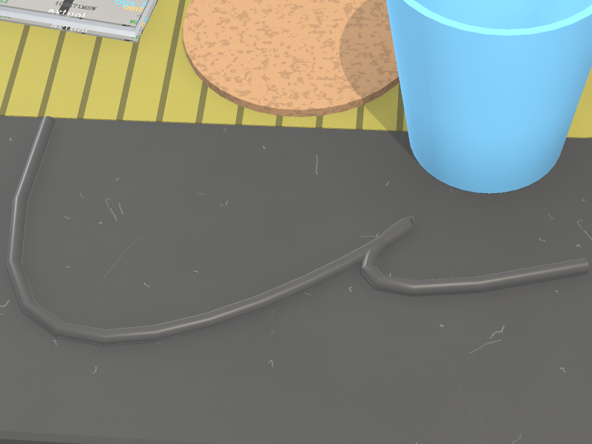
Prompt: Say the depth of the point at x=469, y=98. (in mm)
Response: 553 millimetres

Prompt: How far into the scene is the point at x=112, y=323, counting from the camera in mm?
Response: 565 millimetres

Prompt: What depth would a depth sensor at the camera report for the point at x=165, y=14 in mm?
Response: 672 millimetres

